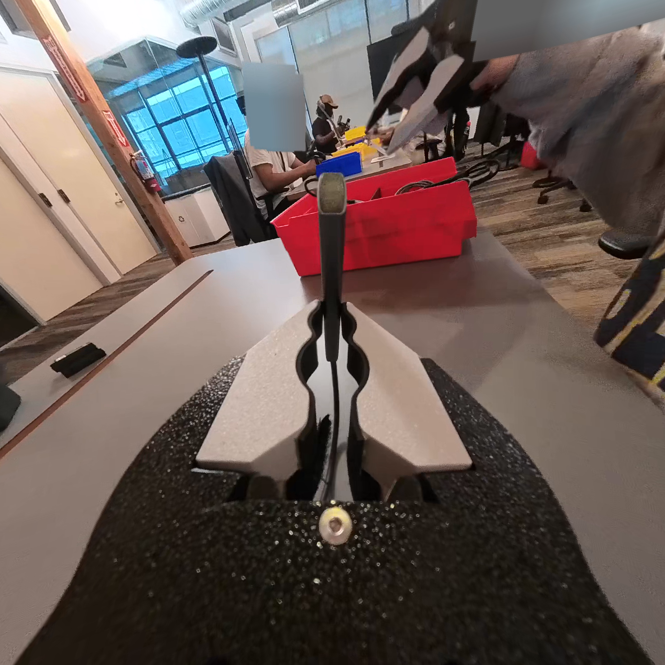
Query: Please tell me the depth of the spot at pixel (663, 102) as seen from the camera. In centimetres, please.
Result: The distance from the camera to the spot at pixel (663, 102) is 25.7 centimetres.
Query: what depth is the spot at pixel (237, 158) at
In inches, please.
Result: The distance from the camera to the spot at pixel (237, 158) is 69.0 inches.
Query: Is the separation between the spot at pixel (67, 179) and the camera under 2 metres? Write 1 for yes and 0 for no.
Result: 0
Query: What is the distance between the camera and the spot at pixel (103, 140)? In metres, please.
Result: The spot at pixel (103, 140) sits 2.799 metres from the camera.
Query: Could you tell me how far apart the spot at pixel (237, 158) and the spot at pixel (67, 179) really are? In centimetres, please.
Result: The spot at pixel (237, 158) and the spot at pixel (67, 179) are 340.7 centimetres apart.
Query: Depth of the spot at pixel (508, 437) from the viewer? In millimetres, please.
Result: The camera sees the spot at pixel (508, 437) at a depth of 70 millimetres.
